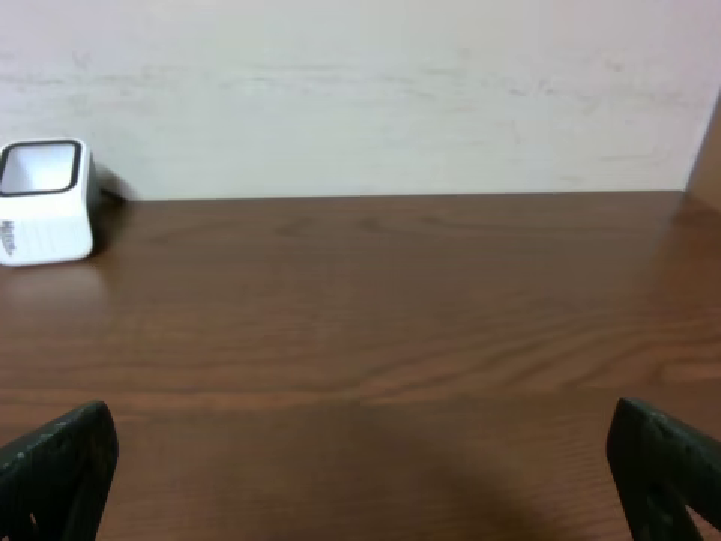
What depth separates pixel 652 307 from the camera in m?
0.422

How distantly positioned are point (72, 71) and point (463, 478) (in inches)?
20.91

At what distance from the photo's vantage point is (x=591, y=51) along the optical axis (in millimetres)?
547

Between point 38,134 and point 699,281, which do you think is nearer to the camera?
point 699,281

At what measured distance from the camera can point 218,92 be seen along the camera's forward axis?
0.524 m

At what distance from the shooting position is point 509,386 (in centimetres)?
33.5

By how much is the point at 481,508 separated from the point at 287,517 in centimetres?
10.2

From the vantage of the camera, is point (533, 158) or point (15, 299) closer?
point (15, 299)

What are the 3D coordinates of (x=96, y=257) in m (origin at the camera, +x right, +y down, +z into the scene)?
(-0.254, -0.012, 0.465)

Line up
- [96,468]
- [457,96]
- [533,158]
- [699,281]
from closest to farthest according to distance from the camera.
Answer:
[96,468] < [699,281] < [457,96] < [533,158]

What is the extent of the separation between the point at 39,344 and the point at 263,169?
0.306m

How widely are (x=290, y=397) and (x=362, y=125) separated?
1.151 feet

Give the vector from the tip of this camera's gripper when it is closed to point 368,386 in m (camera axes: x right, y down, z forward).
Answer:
(0.007, 0.045, 0.237)

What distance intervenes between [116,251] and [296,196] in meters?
0.215

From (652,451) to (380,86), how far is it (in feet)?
1.698

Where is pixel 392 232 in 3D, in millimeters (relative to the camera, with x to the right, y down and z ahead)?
(35, -41, 526)

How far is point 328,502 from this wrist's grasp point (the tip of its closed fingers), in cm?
18.7

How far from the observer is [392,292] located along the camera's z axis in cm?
42.9

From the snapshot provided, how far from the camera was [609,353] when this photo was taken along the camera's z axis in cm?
36.7

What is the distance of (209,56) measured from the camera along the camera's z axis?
1.656ft

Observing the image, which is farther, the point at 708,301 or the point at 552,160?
the point at 552,160

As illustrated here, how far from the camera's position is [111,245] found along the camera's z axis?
486mm

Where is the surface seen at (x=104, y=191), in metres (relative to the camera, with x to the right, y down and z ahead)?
(-0.301, -0.093, 0.566)

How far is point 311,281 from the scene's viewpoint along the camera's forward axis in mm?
440

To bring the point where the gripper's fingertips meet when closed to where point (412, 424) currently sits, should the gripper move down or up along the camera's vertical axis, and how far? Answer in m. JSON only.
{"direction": "down", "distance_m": 0.062}

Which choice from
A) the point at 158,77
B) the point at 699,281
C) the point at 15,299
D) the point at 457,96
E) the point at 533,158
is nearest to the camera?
the point at 15,299

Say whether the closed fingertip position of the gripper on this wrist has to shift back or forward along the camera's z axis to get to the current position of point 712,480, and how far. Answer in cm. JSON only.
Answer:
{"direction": "back", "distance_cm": 2.8}
